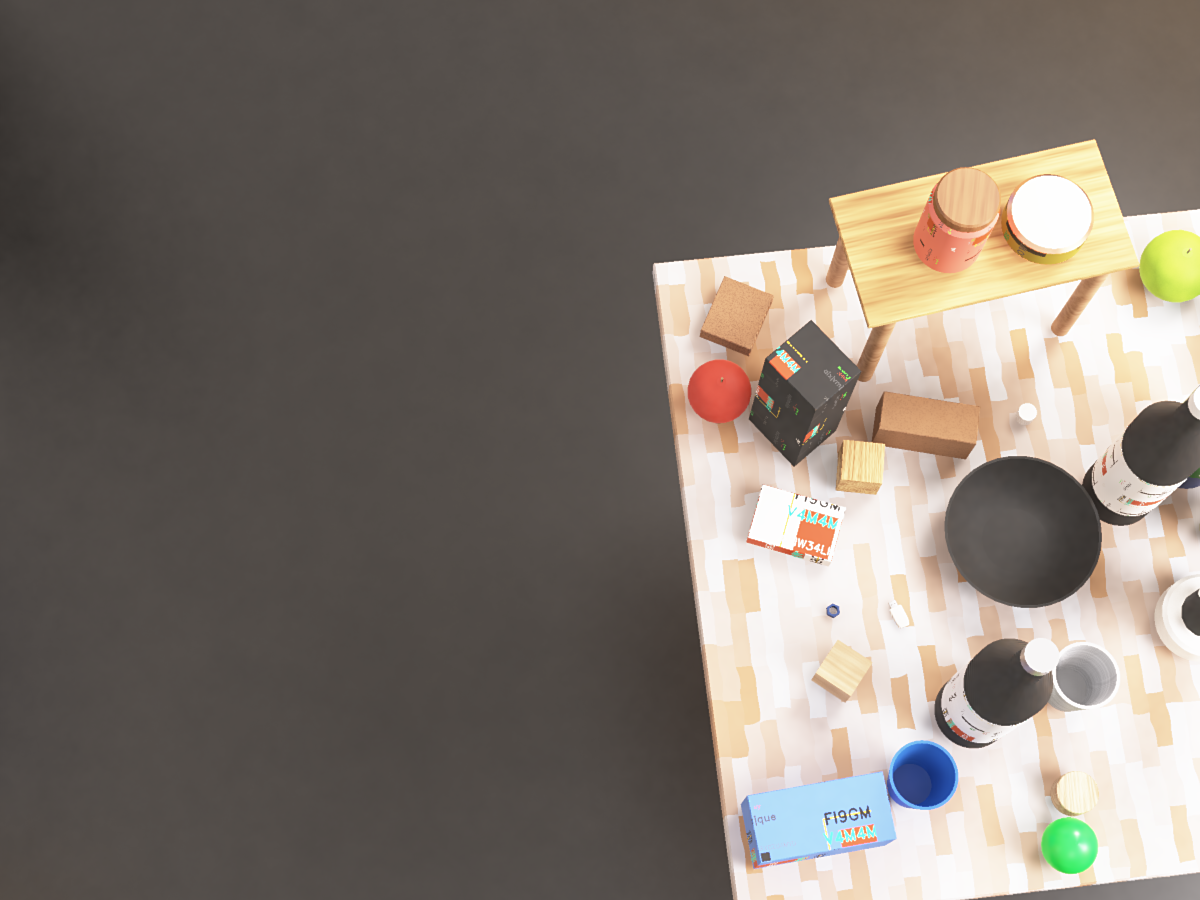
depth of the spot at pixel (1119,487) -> 1.84 m.
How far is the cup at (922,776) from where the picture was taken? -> 1.85 m.
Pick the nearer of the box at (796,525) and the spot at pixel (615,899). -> The box at (796,525).
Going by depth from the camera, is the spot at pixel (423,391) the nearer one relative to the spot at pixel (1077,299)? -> Nope.
